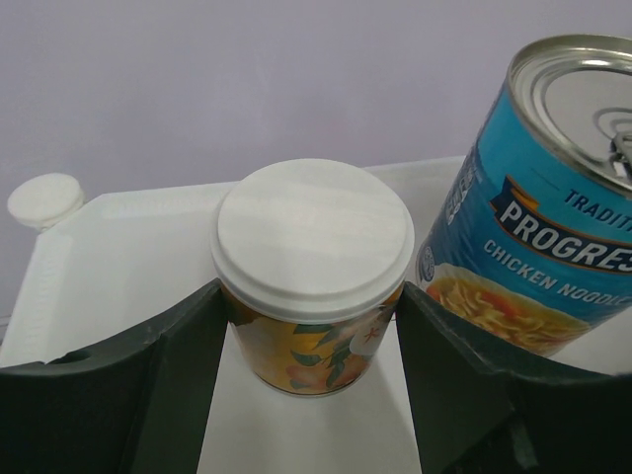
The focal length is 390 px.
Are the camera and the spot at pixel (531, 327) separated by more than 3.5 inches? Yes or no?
yes

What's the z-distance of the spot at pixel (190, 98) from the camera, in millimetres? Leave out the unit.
325

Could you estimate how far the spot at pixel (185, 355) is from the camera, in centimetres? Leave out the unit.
9.9

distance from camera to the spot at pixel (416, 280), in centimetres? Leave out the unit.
19.8

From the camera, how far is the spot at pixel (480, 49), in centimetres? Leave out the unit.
35.9

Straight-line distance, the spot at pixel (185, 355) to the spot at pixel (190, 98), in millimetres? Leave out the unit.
282

